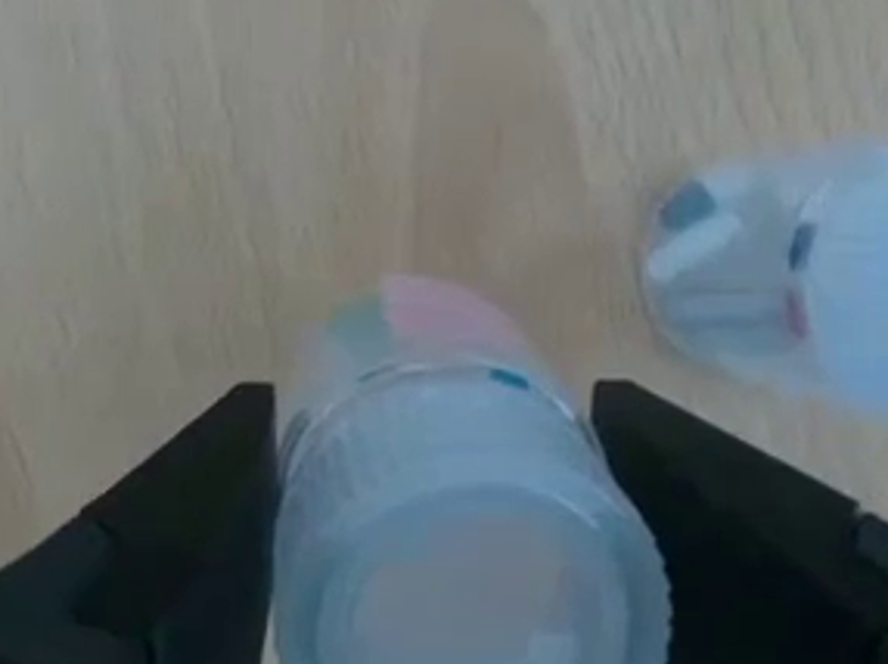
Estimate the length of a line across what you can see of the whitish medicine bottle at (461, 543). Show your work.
Physical size ≈ 3.2 cm
Opposite edges: (277, 654), (604, 458)
Size in the image = sqrt((604 - 277)^2 + (654 - 458)^2) = 381 px
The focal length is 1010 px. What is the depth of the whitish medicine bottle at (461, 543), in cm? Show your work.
Distance = focal length * physical size / size in the image = 1010 * 3.2 / 381 = 8.5 cm
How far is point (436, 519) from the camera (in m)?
0.078
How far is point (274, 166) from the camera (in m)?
0.149
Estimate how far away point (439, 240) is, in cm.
15.3
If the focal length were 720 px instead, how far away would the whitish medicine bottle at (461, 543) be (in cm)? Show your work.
Distance = focal length * physical size / size in the image = 720 * 3.2 / 381 = 6.0 cm
